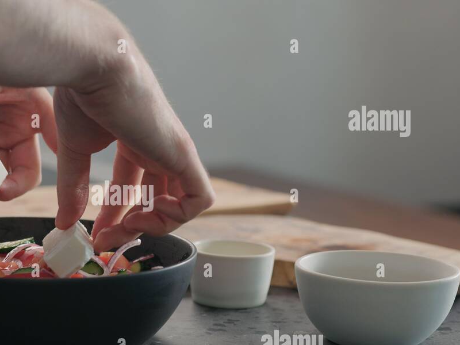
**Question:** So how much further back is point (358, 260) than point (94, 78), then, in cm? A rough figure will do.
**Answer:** The camera's distance to point (358, 260) is greater than its distance to point (94, 78) by 19 centimeters.

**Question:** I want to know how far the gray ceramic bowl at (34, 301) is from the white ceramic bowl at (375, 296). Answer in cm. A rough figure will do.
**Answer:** The segment joining the gray ceramic bowl at (34, 301) and the white ceramic bowl at (375, 296) has a length of 23 centimeters.

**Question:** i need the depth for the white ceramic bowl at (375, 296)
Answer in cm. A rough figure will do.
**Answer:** The depth at the white ceramic bowl at (375, 296) is 86 centimeters.

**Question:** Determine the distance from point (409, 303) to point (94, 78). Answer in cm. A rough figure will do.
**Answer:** The distance separating point (409, 303) and point (94, 78) is roughly 27 centimeters.

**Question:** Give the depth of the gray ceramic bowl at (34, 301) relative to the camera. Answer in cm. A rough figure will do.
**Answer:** The picture puts the gray ceramic bowl at (34, 301) at a depth of 80 centimeters.

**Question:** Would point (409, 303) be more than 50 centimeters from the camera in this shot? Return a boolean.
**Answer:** True

